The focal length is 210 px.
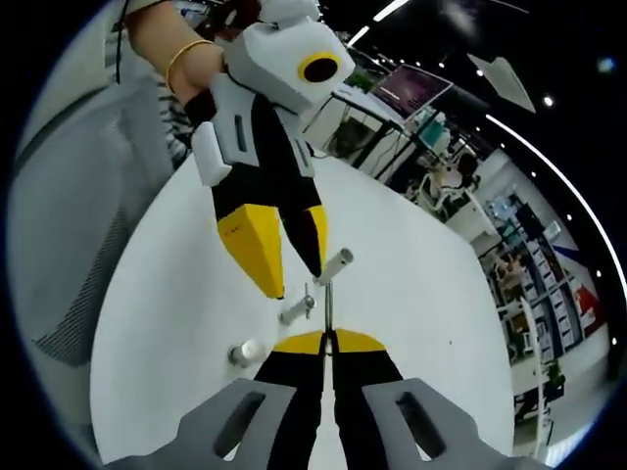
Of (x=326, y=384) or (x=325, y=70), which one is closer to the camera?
(x=325, y=70)

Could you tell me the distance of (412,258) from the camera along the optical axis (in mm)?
454

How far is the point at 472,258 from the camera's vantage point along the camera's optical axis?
0.781m

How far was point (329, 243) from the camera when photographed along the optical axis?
334 millimetres

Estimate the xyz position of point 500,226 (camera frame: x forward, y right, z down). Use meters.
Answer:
(3.044, 3.533, -0.256)

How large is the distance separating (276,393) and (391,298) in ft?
1.048

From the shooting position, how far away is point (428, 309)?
375mm

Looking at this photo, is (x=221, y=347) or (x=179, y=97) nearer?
(x=179, y=97)

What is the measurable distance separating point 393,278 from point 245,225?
33.7 cm

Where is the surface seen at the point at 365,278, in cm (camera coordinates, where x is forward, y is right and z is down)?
(33.0, 6.9, 6.4)

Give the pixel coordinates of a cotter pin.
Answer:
[327, 305]

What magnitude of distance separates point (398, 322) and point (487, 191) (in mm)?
5444

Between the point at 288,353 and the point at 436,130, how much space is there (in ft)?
6.420

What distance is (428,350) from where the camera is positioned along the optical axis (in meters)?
0.308

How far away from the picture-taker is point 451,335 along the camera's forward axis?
1.208 ft

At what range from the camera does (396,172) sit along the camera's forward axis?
213.4 centimetres

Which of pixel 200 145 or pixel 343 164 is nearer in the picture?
pixel 200 145

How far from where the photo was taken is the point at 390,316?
0.309 m
